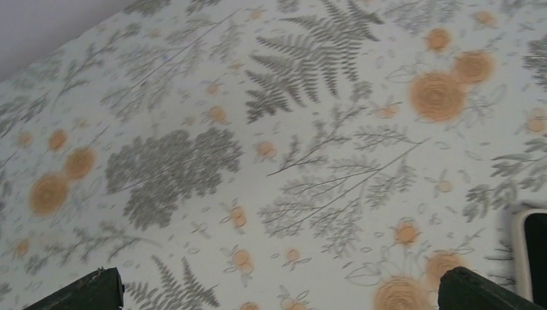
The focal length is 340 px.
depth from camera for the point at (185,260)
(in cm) approx. 27.8 cm
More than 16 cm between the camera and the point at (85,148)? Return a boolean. true
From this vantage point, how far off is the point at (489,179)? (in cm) approx. 26.1 cm
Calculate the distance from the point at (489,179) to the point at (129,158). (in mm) approx. 308 mm
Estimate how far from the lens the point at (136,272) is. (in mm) approx. 281 mm
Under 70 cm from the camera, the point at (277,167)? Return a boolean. true
